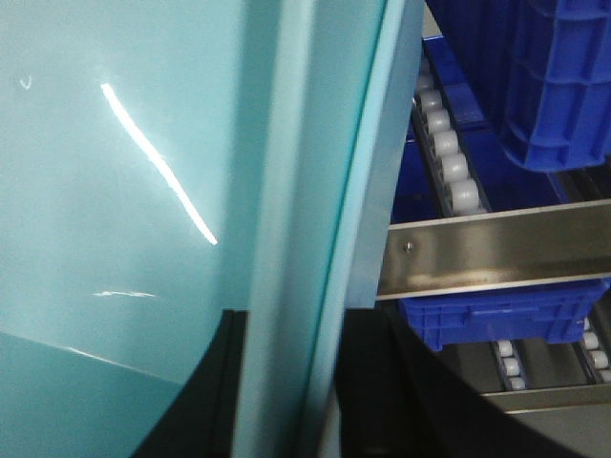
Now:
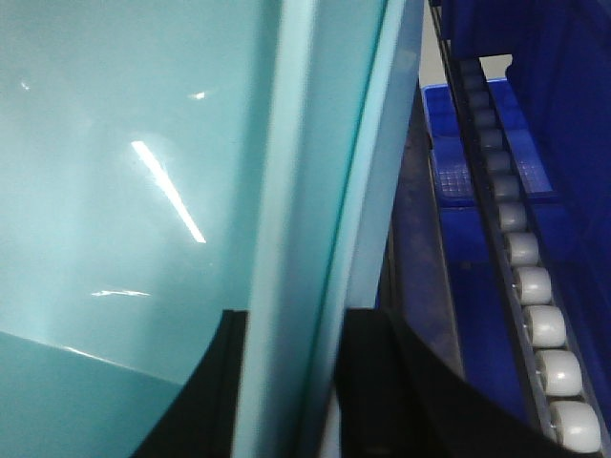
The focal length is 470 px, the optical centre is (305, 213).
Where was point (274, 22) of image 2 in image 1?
out of view
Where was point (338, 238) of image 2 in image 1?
moved
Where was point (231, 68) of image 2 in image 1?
[195, 26]
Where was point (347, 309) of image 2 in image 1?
on the gripper
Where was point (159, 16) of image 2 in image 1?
out of view
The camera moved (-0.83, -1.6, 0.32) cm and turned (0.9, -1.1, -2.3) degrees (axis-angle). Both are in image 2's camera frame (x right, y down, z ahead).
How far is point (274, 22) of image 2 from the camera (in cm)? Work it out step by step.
Same point in image 1: out of view, so can't triangulate
Depth by eye ≈ 18.9 cm
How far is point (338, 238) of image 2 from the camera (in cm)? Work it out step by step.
Same point in image 1: it moved, so can't triangulate
Depth by eye ≈ 10.3 cm
